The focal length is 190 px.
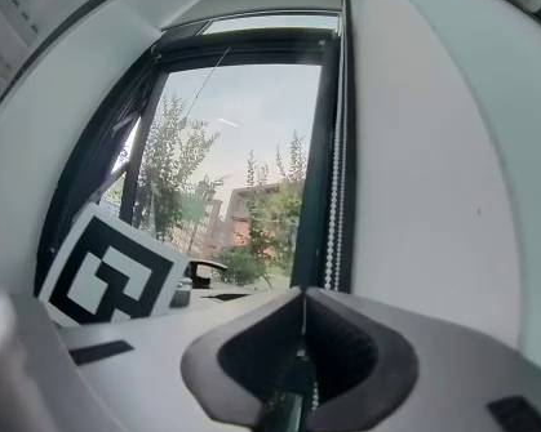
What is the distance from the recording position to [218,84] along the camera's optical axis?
0.587 m

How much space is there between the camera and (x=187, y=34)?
525 millimetres

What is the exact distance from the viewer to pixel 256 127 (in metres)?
0.546

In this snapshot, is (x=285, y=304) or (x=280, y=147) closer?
(x=285, y=304)

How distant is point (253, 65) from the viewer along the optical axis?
21.70 inches

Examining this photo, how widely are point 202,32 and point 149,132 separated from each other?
402 millimetres

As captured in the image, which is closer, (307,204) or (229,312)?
(229,312)

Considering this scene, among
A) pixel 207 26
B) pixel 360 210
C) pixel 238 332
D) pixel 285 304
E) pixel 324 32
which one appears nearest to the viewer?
pixel 238 332

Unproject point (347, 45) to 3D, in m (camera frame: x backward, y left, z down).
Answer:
(-0.357, -0.181, -0.434)

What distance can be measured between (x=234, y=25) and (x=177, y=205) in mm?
642

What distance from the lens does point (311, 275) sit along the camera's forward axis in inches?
11.00

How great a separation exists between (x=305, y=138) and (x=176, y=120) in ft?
1.516

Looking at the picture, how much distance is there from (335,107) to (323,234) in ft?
0.881

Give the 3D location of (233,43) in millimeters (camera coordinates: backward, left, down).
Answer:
(-502, 149, -558)

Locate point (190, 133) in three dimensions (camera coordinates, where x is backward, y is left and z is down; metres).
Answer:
(-0.601, 0.272, -0.264)

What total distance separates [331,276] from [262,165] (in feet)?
1.237

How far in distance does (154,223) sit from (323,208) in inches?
22.58

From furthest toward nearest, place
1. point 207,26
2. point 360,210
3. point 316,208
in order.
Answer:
point 207,26 > point 316,208 > point 360,210

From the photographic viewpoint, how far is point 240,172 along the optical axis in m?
0.551

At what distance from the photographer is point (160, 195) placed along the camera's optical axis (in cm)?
61.6

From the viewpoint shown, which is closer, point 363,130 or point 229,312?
point 229,312

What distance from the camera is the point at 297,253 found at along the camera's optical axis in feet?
0.963

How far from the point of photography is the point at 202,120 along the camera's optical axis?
59.4cm
